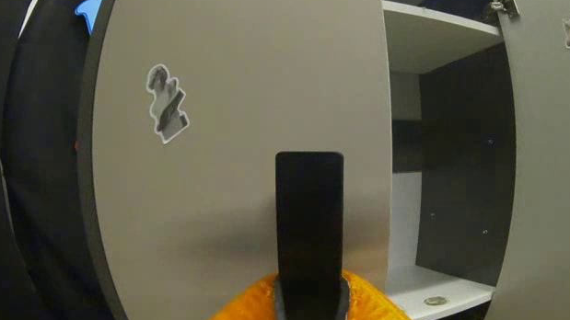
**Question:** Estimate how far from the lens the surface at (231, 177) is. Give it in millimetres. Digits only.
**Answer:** 222

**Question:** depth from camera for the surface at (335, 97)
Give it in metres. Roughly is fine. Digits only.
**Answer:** 0.22

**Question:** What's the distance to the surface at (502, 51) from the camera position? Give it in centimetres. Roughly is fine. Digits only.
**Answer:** 29

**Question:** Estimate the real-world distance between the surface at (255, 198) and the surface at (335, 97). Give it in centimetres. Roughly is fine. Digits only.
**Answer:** 11

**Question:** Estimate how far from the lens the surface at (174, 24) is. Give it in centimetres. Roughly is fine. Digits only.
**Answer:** 21

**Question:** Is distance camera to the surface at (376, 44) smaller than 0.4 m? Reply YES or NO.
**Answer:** YES

